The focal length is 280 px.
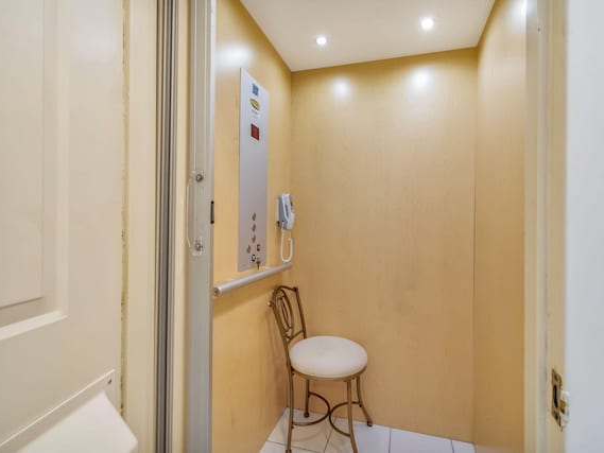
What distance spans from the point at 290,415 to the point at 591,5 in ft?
6.45

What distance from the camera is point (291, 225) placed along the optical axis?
6.20 feet

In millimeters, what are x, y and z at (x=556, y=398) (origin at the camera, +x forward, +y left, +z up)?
(462, -452, -304)

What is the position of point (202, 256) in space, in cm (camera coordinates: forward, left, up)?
(95, 33, -10)

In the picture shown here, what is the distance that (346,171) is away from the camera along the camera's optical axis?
1.96 meters

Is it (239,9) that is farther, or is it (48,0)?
(239,9)

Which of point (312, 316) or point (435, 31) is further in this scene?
point (312, 316)

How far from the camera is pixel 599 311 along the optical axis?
43 cm

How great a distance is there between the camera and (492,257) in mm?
1314

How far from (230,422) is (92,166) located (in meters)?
1.29

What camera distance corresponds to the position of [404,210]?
1.84 m

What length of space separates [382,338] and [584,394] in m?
1.53

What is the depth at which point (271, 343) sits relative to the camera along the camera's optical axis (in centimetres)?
180

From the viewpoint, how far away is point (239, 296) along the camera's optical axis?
143 cm

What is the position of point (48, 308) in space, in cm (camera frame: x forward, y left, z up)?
(59, 51, -16)

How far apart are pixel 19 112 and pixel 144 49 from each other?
0.40m

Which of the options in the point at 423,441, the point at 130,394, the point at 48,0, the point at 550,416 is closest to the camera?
the point at 550,416

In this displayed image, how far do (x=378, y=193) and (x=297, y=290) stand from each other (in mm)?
894

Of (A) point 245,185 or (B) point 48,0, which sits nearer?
(B) point 48,0

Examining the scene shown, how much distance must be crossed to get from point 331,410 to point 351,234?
1208mm

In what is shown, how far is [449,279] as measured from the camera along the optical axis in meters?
1.75

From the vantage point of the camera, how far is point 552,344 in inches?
18.6

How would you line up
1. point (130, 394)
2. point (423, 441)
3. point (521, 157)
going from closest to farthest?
point (130, 394)
point (521, 157)
point (423, 441)
